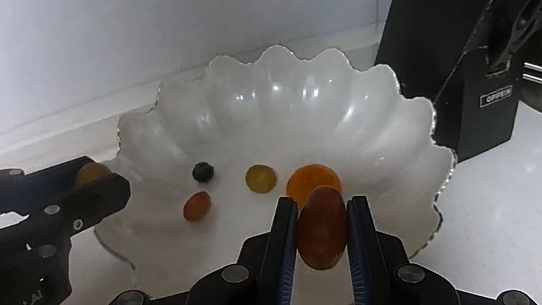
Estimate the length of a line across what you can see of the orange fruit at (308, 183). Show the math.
Actual size ~ 4.3 cm
Endpoints: (285, 193), (336, 173)
Apparent size = sqrt((336 - 285)**2 + (193 - 173)**2) = 55 px
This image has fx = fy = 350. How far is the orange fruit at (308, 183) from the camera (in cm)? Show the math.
Depth = focal length * actual size / apparent size = 350 * 4.3 / 55 = 27.4 cm
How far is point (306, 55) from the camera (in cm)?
40.7
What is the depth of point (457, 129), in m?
0.298
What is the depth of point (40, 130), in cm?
32.3
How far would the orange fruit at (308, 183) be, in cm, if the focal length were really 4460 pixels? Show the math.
Depth = focal length * actual size / apparent size = 4460 * 4.3 / 55 = 348.7 cm
